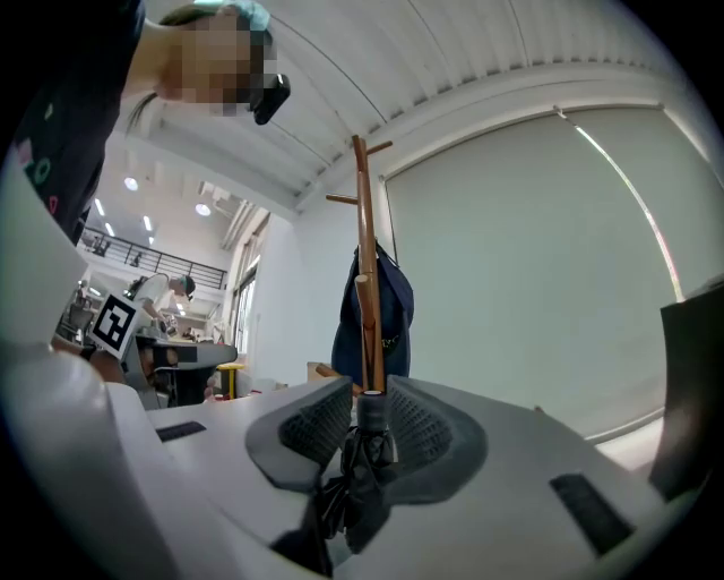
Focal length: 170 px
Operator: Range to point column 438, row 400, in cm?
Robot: 7
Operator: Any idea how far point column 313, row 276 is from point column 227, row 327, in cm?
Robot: 476
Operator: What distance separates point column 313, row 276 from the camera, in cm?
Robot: 164
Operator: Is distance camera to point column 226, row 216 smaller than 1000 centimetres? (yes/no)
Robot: Yes
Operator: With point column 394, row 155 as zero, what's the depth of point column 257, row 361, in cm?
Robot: 67
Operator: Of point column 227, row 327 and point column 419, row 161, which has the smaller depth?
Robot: point column 419, row 161
